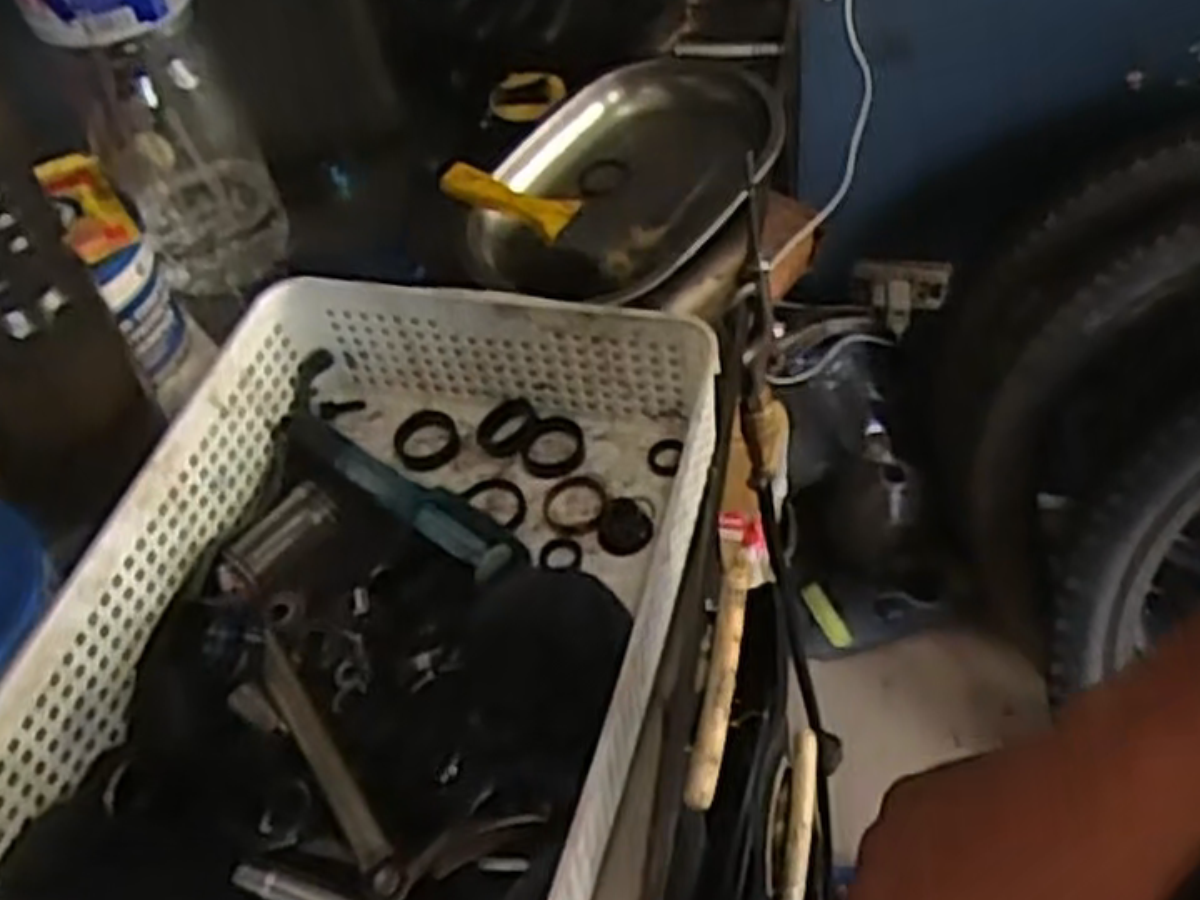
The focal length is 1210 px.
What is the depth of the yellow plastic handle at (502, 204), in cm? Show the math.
Endpoints: (439, 178), (574, 220)
Actual size ≈ 8.6 cm
Apparent size = sqrt((574 - 439)^2 + (220 - 178)^2) = 141 px
Distance = focal length * actual size / apparent size = 1210 * 8.6 / 141 = 73.8 cm
